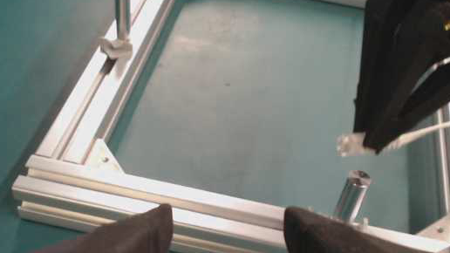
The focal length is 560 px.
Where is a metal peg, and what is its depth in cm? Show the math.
Pixel: (358, 181)
Opposite edges: (342, 192), (362, 200)
Span in pixels = sqrt((362 - 342)^2 + (200 - 192)^2) = 22 px
Real span ≈ 1.1 cm
Depth = focal length * real span / span in pixels = 560 * 1.1 / 22 = 28.0 cm
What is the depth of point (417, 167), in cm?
41.8
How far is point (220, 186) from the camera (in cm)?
39.0
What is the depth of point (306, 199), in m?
0.389
